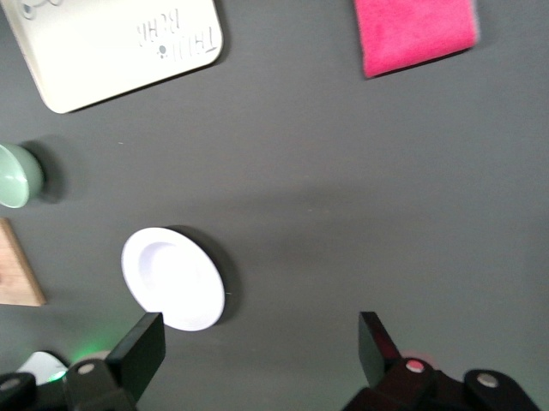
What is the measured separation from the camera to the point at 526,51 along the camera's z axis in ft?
1.17

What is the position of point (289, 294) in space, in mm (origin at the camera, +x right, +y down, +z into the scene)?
(21, 152, 576)

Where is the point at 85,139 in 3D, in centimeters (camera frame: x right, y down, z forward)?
(-35.4, -12.3, 60.7)

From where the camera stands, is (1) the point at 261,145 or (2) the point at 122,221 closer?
(1) the point at 261,145

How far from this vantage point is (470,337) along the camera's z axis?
0.50 m

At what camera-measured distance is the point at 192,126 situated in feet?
1.72

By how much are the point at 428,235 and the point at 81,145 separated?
0.62 meters

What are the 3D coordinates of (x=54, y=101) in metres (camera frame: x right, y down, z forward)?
(-0.399, -0.189, 0.589)

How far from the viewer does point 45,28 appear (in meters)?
0.55

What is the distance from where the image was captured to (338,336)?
0.57 metres

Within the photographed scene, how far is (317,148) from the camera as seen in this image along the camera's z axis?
47.0cm

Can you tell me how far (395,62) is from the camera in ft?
1.27

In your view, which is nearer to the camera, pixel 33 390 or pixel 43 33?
pixel 33 390

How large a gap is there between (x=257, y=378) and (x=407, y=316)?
348mm

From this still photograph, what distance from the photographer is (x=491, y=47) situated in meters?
0.36

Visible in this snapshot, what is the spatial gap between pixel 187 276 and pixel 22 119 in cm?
44.6

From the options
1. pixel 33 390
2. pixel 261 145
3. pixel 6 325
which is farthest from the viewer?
pixel 6 325

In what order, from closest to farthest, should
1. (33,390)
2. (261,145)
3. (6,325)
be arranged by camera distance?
(33,390), (261,145), (6,325)

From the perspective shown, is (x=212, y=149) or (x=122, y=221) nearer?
(x=212, y=149)

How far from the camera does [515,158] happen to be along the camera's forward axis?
395 mm

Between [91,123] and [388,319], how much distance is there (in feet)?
2.00

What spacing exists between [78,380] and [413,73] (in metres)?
0.43

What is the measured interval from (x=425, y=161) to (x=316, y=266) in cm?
23.1
